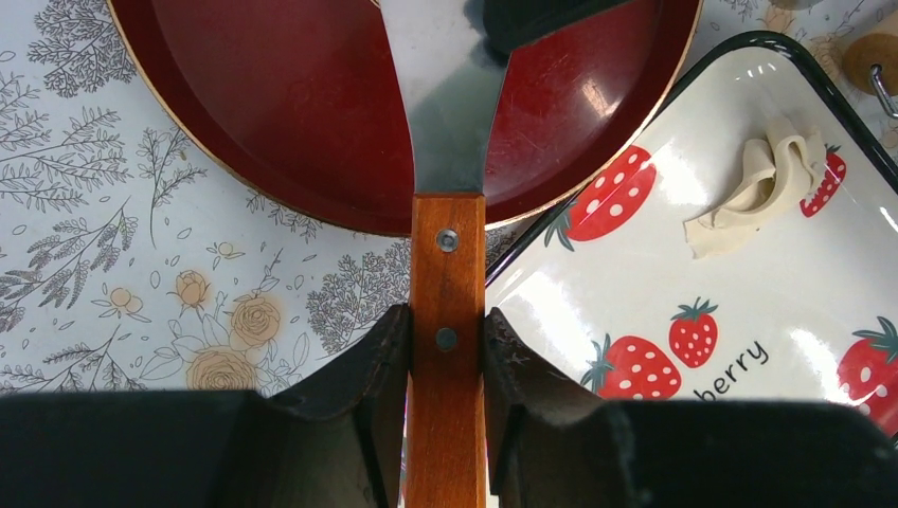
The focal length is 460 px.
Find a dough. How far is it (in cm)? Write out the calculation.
Location: (784, 161)
Opposite edges: (695, 256), (814, 130)
Apparent size = sqrt((814 - 695)^2 + (256 - 130)^2) = 173 px
Physical size ≈ 9.7 cm
Depth = focal length * physical size / apparent size = 460 * 9.7 / 173 = 25.8 cm
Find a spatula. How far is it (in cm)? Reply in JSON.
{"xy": [450, 68], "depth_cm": 14.0}
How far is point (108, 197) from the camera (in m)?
0.245
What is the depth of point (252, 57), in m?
0.240
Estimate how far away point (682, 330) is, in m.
0.280
